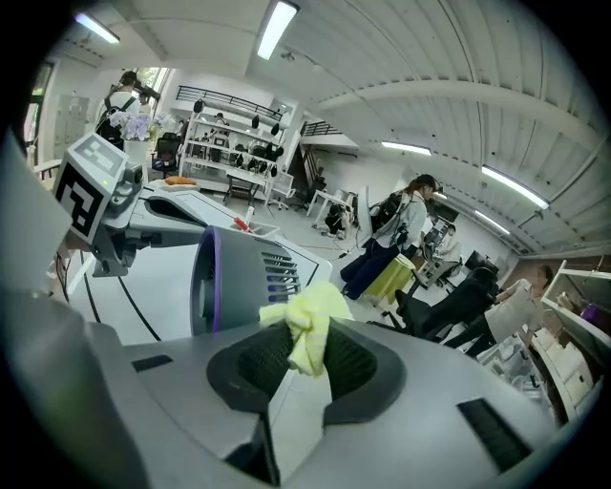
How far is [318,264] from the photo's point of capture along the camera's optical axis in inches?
19.71

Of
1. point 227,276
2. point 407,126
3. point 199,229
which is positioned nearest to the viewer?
point 227,276

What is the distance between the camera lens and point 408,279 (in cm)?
140.3

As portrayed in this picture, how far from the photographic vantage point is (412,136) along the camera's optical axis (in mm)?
2289

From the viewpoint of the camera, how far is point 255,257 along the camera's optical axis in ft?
0.39

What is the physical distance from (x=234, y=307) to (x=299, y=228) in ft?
9.58

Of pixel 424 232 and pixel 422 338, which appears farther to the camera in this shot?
pixel 424 232

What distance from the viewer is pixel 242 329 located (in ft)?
0.24

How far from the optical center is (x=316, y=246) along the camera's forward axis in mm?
2560

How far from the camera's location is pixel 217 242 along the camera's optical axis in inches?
3.91

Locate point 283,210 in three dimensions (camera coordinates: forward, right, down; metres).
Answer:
(3.608, -0.652, -0.915)

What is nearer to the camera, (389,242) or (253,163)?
(389,242)

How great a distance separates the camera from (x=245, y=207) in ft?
9.39

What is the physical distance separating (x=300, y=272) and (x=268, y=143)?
3.37 metres

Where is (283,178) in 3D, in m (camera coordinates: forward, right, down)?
(3.211, -0.604, -1.619)

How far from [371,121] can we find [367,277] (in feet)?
11.62

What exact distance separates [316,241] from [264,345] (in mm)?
2724
